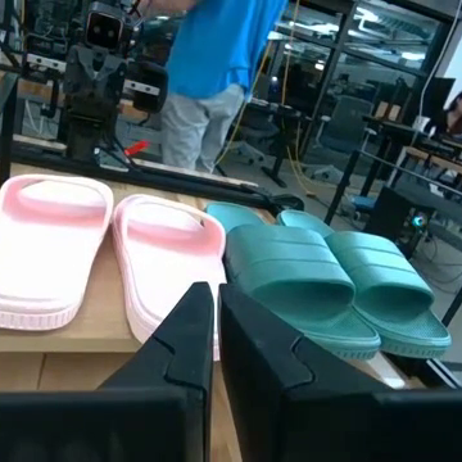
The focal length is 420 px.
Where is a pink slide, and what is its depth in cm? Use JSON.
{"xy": [170, 238], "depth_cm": 41.1}
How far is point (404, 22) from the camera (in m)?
4.24
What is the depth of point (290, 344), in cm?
7.2
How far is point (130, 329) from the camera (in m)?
0.31
